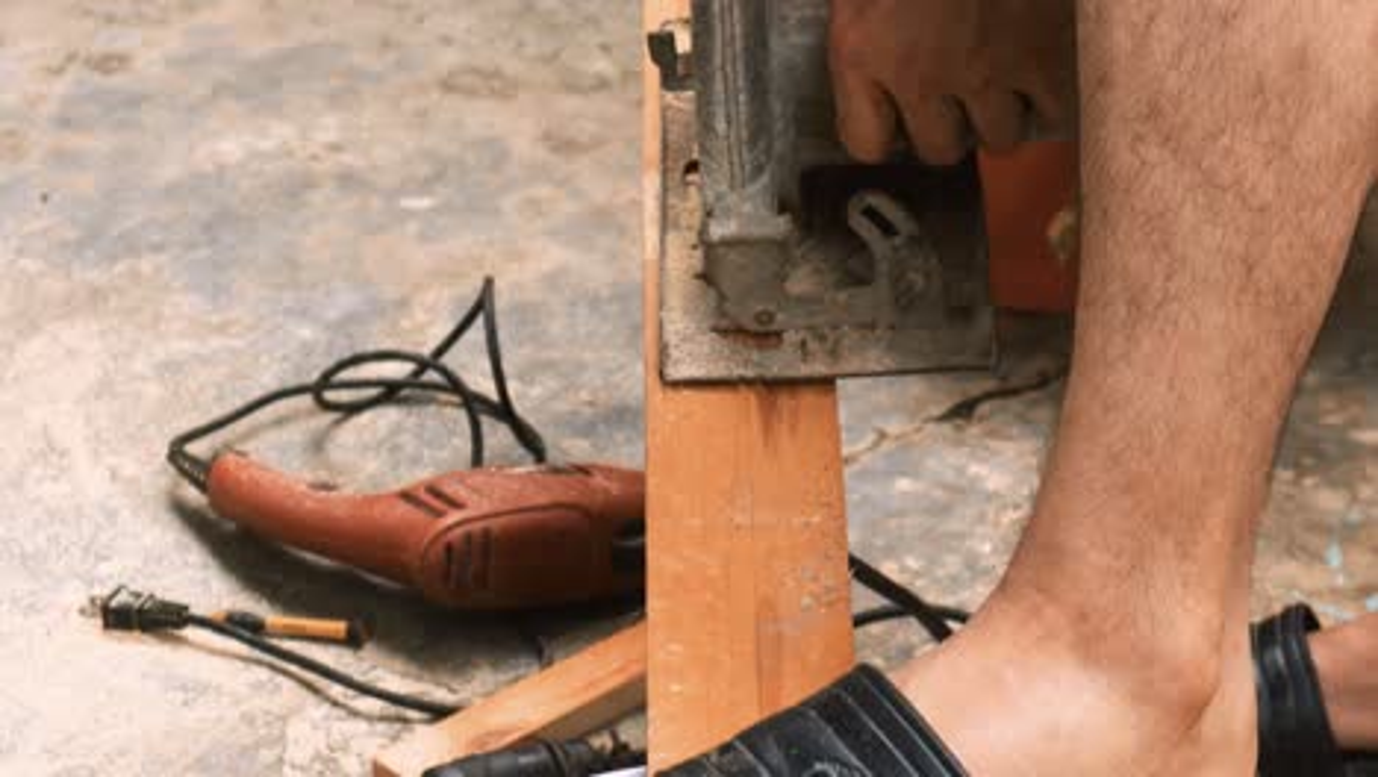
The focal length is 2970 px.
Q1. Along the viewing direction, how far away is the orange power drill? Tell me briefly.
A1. Maybe 1.34 meters.

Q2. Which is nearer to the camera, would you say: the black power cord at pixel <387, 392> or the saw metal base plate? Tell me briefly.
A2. Should be the saw metal base plate.

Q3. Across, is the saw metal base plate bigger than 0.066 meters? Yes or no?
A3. yes

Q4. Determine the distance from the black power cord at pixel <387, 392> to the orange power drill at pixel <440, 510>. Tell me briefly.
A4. ~0.21 meters

